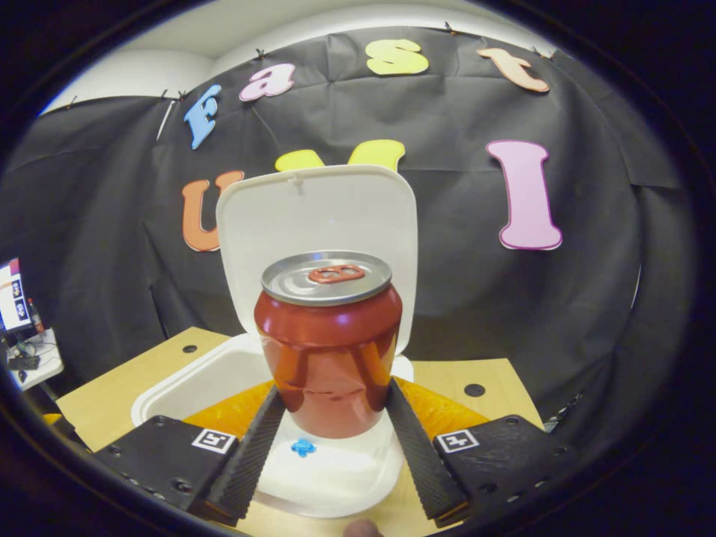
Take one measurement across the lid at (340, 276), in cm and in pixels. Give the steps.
Actual span ≈ 5.1 cm
Edges: (262, 283), (391, 273)
Span in the image = √((391 - 262)² + (283 - 273)²) = 129 px
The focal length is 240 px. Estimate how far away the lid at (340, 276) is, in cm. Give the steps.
Distance = focal length · actual span / span in the image = 240 · 5.1 / 129 = 9.5 cm
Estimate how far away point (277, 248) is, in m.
0.208
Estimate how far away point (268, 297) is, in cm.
8.8
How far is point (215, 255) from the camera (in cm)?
72.8
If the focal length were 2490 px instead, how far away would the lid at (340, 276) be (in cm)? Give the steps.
Distance = focal length · actual span / span in the image = 2490 · 5.1 / 129 = 98.4 cm
